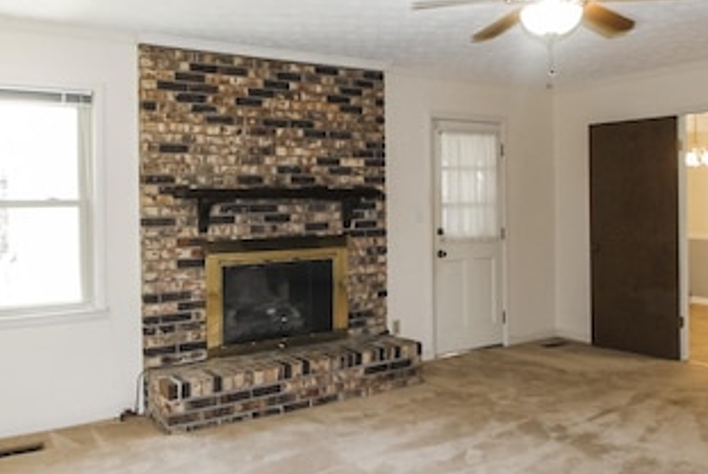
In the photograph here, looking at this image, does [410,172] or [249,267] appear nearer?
[249,267]

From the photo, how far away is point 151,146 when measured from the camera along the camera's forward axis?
448cm

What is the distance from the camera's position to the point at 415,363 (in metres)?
5.10

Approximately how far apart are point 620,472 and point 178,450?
234cm

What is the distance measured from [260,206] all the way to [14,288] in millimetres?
1636

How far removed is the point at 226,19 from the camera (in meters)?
4.03

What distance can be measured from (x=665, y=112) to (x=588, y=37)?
5.14ft

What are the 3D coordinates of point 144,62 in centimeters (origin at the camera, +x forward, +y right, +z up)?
(443, -136, 114)

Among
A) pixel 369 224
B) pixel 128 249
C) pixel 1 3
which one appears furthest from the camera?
pixel 369 224

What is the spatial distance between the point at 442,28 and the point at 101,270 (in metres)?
2.65

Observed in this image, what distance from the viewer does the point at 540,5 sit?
2893 mm

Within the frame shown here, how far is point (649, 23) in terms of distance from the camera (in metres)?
4.14

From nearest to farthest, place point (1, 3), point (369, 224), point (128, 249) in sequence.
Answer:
1. point (1, 3)
2. point (128, 249)
3. point (369, 224)

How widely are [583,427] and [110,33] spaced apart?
381 centimetres

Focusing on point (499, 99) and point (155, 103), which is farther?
point (499, 99)

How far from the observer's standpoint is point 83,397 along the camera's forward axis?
14.4 ft

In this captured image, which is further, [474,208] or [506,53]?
[474,208]

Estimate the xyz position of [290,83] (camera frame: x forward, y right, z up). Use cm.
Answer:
(503, -47, 115)

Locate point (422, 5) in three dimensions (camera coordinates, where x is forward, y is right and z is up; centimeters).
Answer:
(287, 29, 99)

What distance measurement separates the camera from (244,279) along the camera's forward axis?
15.9 feet

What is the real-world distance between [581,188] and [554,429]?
119 inches

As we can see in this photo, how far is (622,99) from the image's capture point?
19.8 feet

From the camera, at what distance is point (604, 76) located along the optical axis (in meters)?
5.97
